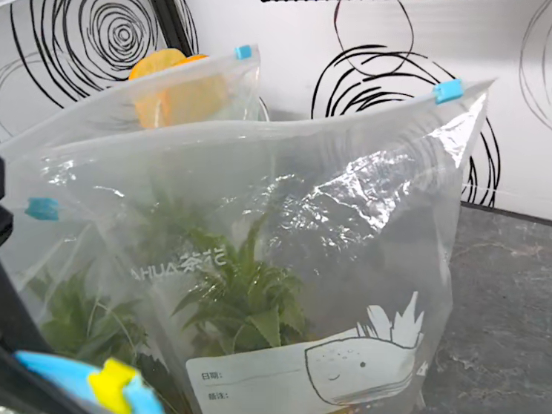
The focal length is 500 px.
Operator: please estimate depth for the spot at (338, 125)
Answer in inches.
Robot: Around 11 inches
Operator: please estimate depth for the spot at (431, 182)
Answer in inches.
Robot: Around 11 inches
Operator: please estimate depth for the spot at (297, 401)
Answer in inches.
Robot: Around 13 inches
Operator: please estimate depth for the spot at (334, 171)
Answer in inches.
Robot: Around 11 inches
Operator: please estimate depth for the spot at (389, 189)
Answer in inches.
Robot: Around 11 inches
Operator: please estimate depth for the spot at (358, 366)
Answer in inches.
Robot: Around 12 inches
